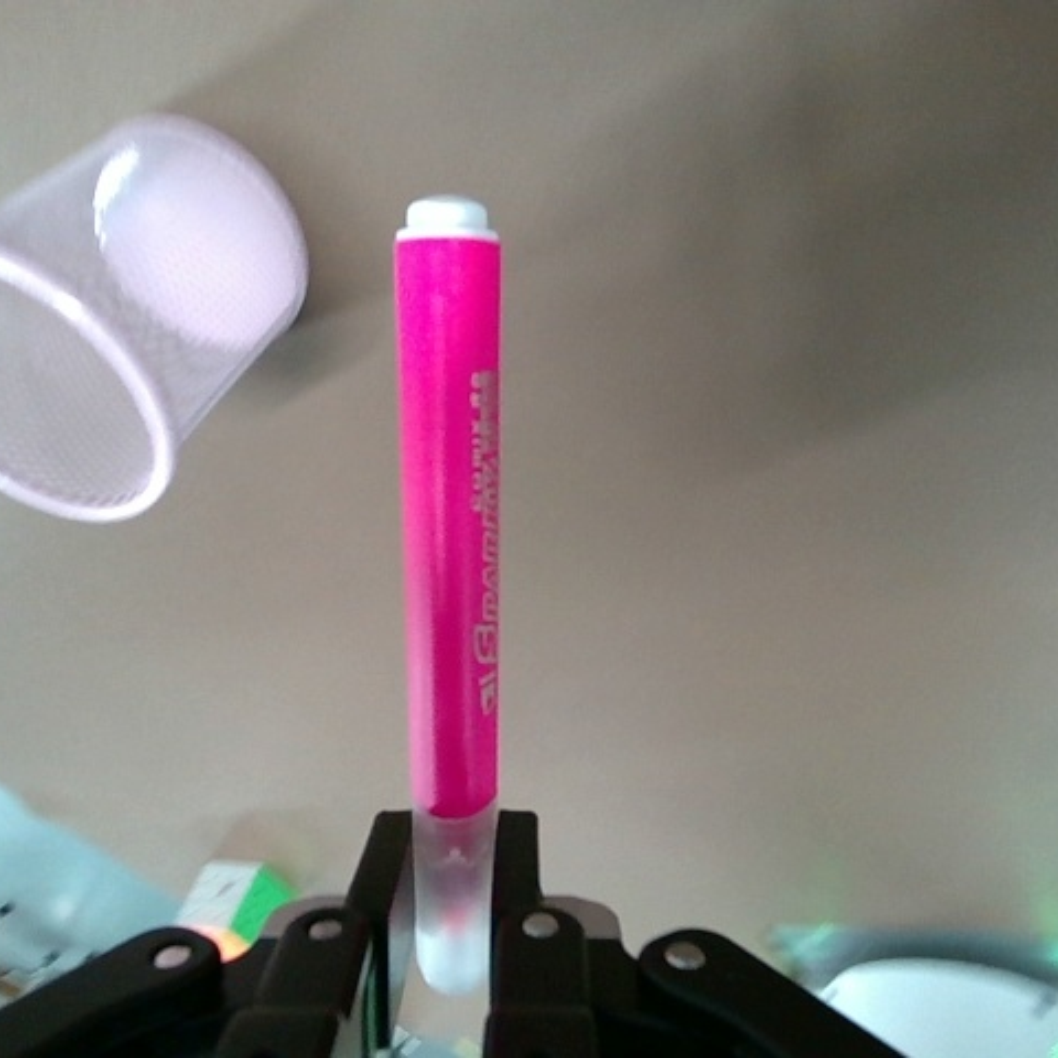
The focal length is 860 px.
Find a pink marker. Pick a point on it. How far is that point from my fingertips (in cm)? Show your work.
Where the fingertips would meet: pixel (453, 861), depth ≈ 16.4 cm
Pink marker: pixel (448, 252), depth ≈ 11.2 cm
Forward = object depth − fingertip depth = 11.2 − 16.4 = -5.2 cm
Right of the fingertips ≈ 0.3 cm
Down from the fingertips ≈ -10.0 cm
Straight-line distance = √(forward² + right² + down²) = √((-5.2)² + 0.3² + (-10.0)²) = 11.3 cm
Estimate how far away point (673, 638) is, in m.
0.372
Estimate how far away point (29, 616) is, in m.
0.505
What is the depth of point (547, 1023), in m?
0.090
